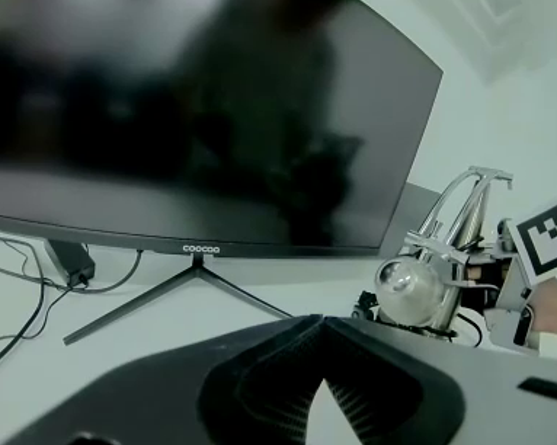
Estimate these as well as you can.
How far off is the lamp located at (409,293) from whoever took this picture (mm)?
Estimated at 142 mm.
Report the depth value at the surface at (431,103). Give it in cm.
About 27.5 cm.
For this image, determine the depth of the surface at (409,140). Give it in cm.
That's 29.3 cm.
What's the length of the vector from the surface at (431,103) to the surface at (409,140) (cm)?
Straight line: 7.9 cm.
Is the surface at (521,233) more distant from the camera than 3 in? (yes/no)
yes
